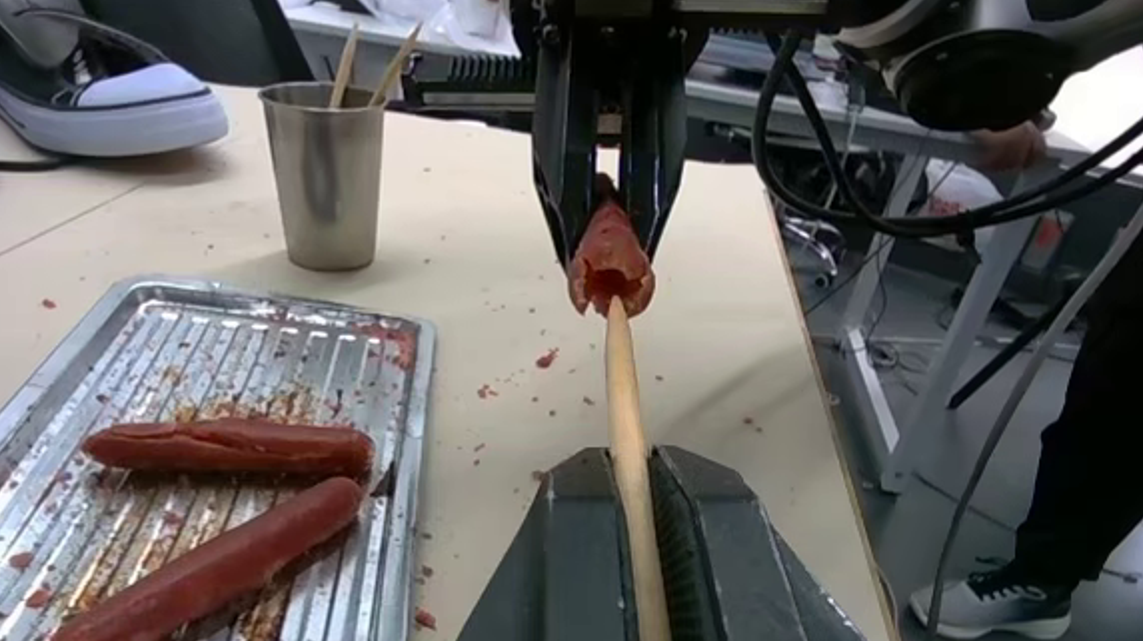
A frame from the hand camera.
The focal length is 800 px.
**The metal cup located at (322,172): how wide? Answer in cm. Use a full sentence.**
Edge to edge, the metal cup located at (322,172) spans 5.3 cm.

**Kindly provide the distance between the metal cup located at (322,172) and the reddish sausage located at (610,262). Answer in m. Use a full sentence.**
The distance separating the metal cup located at (322,172) and the reddish sausage located at (610,262) is roughly 0.308 m.

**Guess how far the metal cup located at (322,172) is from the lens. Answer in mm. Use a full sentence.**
From where the picture was taken, the metal cup located at (322,172) is about 407 mm away.

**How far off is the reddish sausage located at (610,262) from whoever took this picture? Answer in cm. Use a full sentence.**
The estimated depth of the reddish sausage located at (610,262) from the camera is 15.0 cm.

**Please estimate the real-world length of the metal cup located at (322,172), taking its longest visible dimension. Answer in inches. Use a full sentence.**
The estimate for the length of the metal cup located at (322,172) is 4.1 in.

